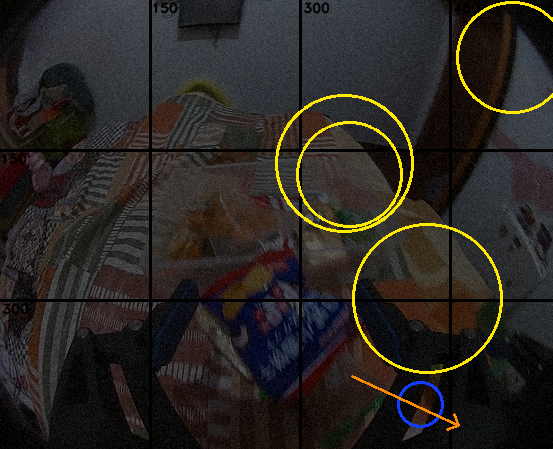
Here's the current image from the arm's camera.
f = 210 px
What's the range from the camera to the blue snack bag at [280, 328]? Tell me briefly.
Roughly 11.6 cm.
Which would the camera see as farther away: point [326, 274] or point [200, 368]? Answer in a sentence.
The farther one is point [326, 274].
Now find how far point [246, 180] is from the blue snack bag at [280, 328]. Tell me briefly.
Somewhere around 22.2 cm.
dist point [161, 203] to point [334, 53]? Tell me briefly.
Roughly 166.6 cm.
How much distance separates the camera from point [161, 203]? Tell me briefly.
Looks like 20.8 cm.
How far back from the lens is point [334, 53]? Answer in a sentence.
It's roughly 116.6 cm from the lens.
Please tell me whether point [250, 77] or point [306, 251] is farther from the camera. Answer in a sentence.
Point [250, 77] is the farther one.
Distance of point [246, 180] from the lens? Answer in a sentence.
The camera is 29.5 cm from point [246, 180].
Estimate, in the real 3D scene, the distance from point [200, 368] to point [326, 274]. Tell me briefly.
approx 15.9 cm
